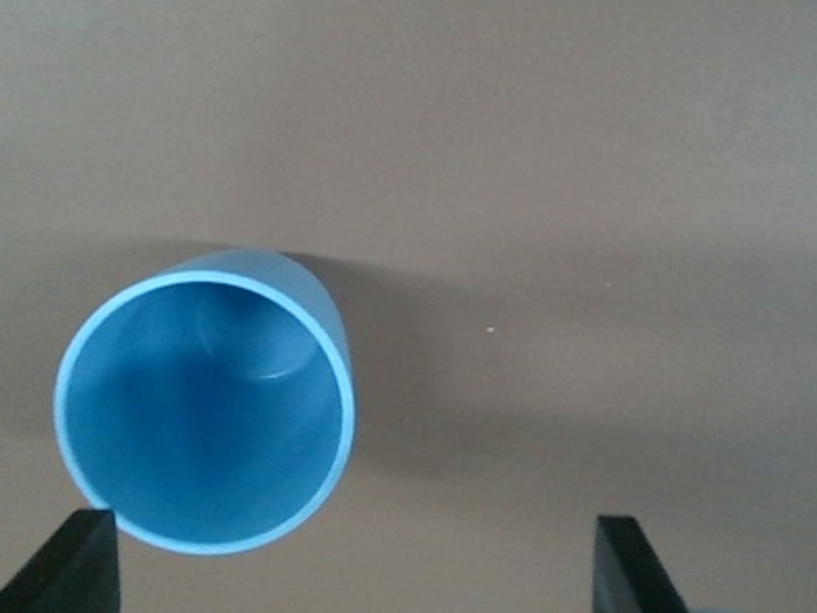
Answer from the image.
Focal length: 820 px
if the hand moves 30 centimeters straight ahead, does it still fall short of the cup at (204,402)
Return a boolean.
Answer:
false
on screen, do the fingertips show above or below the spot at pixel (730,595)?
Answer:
above
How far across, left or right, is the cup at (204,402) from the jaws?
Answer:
left: 6.5 centimeters
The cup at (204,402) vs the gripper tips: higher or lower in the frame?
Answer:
higher
